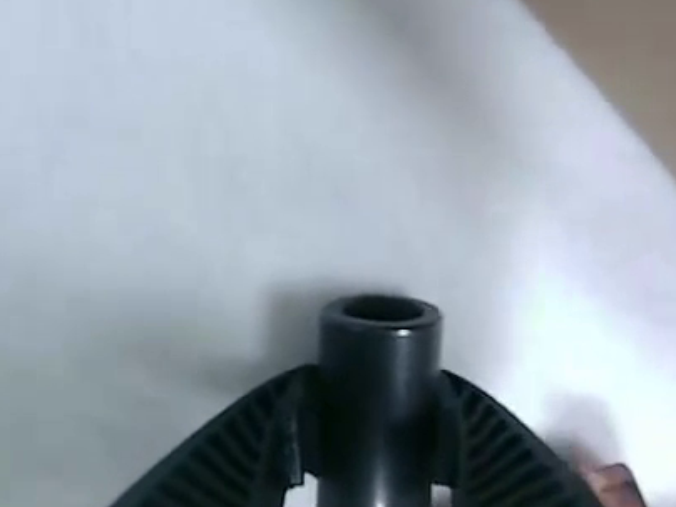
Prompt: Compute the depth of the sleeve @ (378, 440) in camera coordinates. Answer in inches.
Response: Roughly 4.8 in from the viewpoint.

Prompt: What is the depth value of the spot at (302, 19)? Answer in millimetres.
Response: It's roughly 119 mm from the lens.

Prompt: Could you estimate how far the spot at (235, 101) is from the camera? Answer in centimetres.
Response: 12.2 cm.

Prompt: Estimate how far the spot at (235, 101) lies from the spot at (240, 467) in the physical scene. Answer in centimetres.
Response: Close to 5.7 cm.

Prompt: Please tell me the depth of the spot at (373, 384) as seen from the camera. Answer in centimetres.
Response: About 11.8 cm from the camera.

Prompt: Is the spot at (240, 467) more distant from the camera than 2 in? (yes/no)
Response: yes

